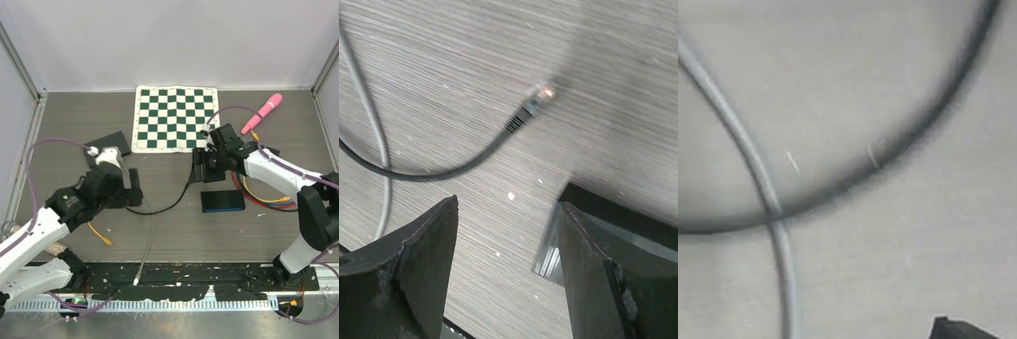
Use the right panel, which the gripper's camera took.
Under 660 mm from the camera, the point at column 769, row 250? Answer yes or no. Yes.
Tell me how far it is between the point at column 769, row 250 and the point at column 704, row 113. They're about 61 mm apart.
Which one is less deep in the scene, the point at column 703, row 78 or the point at column 969, row 108? Going with the point at column 703, row 78.
Does the point at column 872, row 103 fall at a range of less than 200 mm from the camera? Answer yes or no. No.
